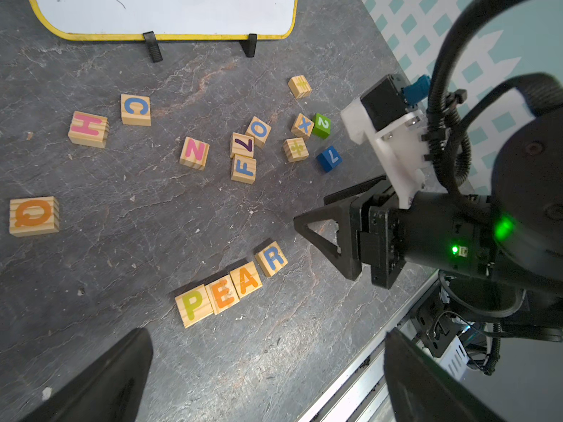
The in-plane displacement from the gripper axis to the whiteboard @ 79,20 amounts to 20.0cm left and 14.1cm up.
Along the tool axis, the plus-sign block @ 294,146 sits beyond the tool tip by 29.5cm.
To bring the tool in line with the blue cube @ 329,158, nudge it right.
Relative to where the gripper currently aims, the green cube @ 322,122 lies 9.6cm right and 2.6cm up.
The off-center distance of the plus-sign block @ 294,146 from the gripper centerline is 4.4cm right.
